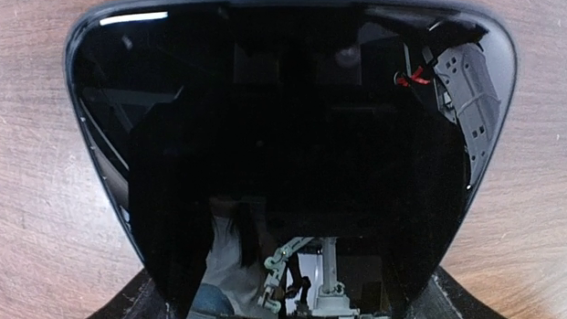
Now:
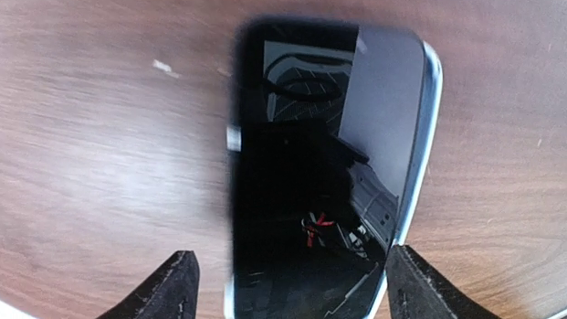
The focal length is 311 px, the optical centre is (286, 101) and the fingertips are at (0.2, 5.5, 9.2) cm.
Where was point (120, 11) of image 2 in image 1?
[50, 25]
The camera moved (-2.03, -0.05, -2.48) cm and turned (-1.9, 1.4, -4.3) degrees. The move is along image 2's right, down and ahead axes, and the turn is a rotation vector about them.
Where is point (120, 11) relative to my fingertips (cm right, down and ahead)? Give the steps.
In image 1: (50, 25)
Lens distortion: too large to triangulate
Depth ≈ 11.7 cm
Right of the camera ≈ -7.2 cm
Down from the camera ≈ -3.9 cm
From the fingertips = (right, down, depth) − fingertips = (-7.2, -3.9, 11.7) − (0.2, 5.5, 9.2) = (-7.4, -9.4, 2.5) cm
Would the fingertips close on that exact spot? no
